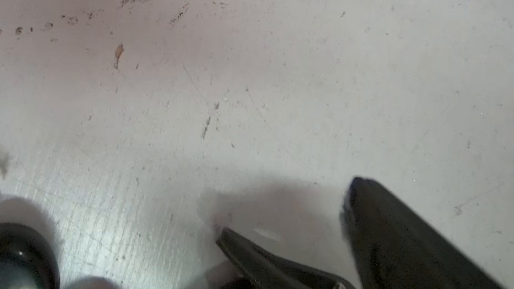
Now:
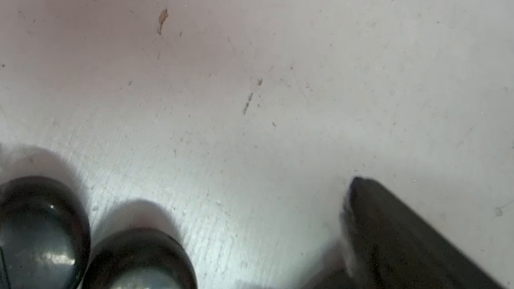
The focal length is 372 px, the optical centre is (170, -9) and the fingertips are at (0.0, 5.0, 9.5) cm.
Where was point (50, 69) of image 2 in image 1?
[11, 111]
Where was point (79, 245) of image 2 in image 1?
[46, 283]
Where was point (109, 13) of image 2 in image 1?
[66, 52]
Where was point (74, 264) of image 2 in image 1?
out of view
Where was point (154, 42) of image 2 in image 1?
[111, 76]
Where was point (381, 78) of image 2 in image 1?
[335, 91]
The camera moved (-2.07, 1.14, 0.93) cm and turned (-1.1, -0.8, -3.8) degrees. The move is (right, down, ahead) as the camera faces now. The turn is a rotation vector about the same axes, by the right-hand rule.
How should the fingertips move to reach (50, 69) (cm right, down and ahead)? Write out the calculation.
In image 1: (11, 111)
Lens distortion: small
Corrected for the turn = (11, 111) rotated by (1.1, 0.8, 3.8) degrees = (11, 92)
Shift in x = 11 − 50 = -39 px
Pixels from centre = 11 − 170 = -159 px
Depth = (focal length × move right − pixels from centre × move ahead) ÷ shift = (372 × (-2.07) − (-159) × 0.93) ÷ (-39) = (-770.04 − (-147.87)) ÷ (-39) = -622.17 ÷ (-39) = 16.0 cm
Right of the camera ≈ -5.1 cm
Down from the camera ≈ 3.1 cm
Offset = (right, down, depth) − fingertips = (-5.1, 3.1, 16.0) − (0.0, 5.0, 9.5) = (-5.1, -1.9, 6.5) cm
Would closing now pinch that exact spot? no
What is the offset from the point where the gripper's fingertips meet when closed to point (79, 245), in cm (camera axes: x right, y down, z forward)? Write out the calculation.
In image 1: (46, 283)
Lens distortion: small
Corrected for the turn = (46, 283) rotated by (1.1, 0.8, 3.8) degrees = (35, 262)
Shift in x = 35 − 79 = -44 px
Pixels from centre = 35 − 170 = -135 px
Depth = (focal length × move right − pixels from centre × move ahead) ÷ shift = (372 × (-2.07) − (-135) × 0.93) ÷ (-44) = (-770.04 − (-125.55)) ÷ (-44) = -644.49 ÷ (-44) = 14.6 cm
Right of the camera ≈ -3.6 cm
Down from the camera ≈ 9.4 cm
Offset = (right, down, depth) − fingertips = (-3.6, 9.4, 14.6) − (0.0, 5.0, 9.5) = (-3.6, 4.4, 5.1) cm
Would closing now pinch that exact spot? no
